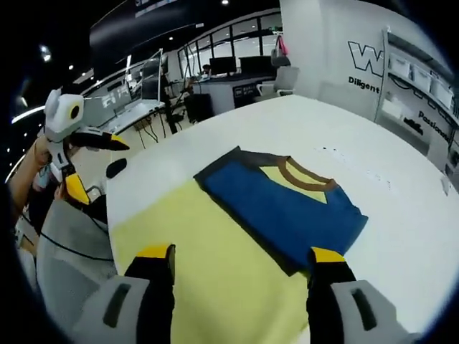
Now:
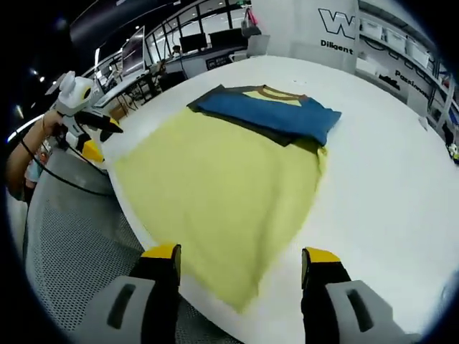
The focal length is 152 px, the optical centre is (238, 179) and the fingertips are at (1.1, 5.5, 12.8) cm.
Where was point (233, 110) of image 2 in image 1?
[243, 203]
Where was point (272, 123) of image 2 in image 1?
[284, 237]
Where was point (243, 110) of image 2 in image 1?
[255, 204]
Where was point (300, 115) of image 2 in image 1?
[322, 223]
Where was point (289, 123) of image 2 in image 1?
[304, 239]
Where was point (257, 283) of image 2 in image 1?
out of view
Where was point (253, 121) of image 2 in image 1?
[262, 230]
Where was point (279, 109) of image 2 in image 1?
[298, 208]
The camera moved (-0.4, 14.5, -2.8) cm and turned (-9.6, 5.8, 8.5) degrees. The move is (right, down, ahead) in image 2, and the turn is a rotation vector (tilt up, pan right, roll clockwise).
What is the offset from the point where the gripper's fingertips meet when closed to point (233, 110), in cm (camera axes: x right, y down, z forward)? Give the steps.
Match in image 1: (243, 203)
Lens distortion: too large to triangulate
Estimated depth ≈ 29.7 cm
Right of the camera ≈ -1.0 cm
Down from the camera ≈ -14.6 cm
From the fingertips = (right, down, depth) - fingertips = (-1.0, -14.6, 29.7) - (1.1, 5.5, 12.8) = (-2.1, -20.1, 16.9) cm
Is that point where the fingertips would close? no
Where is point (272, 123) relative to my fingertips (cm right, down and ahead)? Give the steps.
Match in image 1: (284, 237)
Lens distortion: too large to triangulate
Estimated depth ≈ 25.2 cm
Right of the camera ≈ 6.1 cm
Down from the camera ≈ -10.0 cm
From the fingertips = (right, down, depth) - fingertips = (6.1, -10.0, 25.2) - (1.1, 5.5, 12.8) = (5.0, -15.5, 12.4) cm
Is that point where the fingertips would close? no
